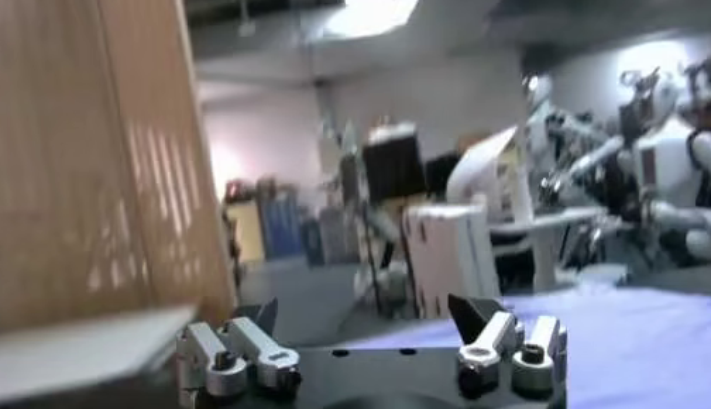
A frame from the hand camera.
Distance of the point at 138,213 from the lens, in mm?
1477 millimetres
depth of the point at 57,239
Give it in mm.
1440 millimetres
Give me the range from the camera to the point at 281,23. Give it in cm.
499.6 centimetres
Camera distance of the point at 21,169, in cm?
140.7 centimetres
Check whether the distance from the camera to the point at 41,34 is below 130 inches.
yes
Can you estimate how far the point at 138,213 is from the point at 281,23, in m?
4.052 metres
